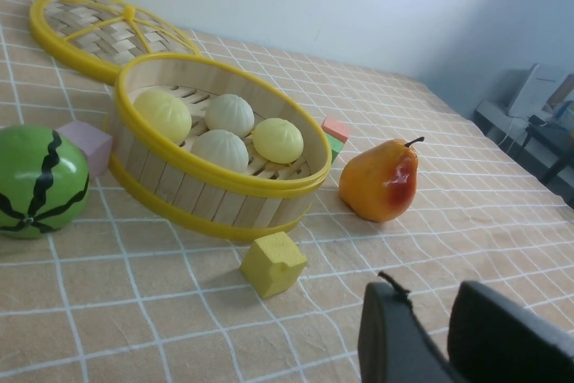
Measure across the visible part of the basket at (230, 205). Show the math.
Actual size ≈ 19.1 cm
Edge pixels: (114, 106), (314, 193)
Apparent size = √((314 - 114)² + (193 - 106)²) = 218 px
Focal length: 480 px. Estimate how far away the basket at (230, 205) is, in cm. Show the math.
Distance from the camera = focal length · actual size / apparent size = 480 · 19.1 / 218 = 42.1 cm
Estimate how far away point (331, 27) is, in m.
0.940
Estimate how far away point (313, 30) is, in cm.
92.4
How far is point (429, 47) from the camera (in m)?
1.106
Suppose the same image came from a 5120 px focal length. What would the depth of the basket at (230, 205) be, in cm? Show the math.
Distance from the camera = focal length · actual size / apparent size = 5120 · 19.1 / 218 = 448.6 cm
